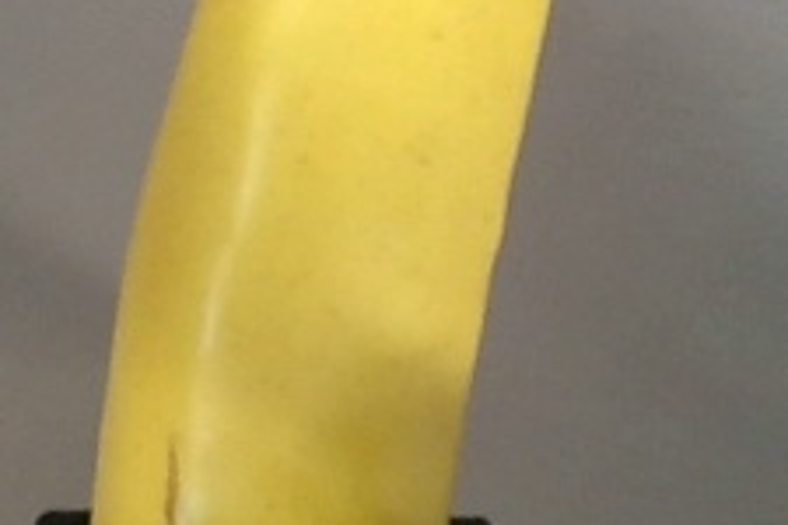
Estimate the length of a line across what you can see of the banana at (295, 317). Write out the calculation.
True size ≈ 3.6 cm
Edge pixels: (123, 294), (477, 342)
Apparent size = √((477 − 123)² + (342 − 294)²) = 357 px
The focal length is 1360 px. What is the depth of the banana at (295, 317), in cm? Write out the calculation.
Depth = focal length × true size / apparent size = 1360 × 3.6 / 357 = 13.7 cm
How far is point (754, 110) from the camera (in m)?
0.372
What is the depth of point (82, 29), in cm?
37.3
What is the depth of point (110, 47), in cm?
37.4
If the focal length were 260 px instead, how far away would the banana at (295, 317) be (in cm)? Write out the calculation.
Depth = focal length × true size / apparent size = 260 × 3.6 / 357 = 2.6 cm
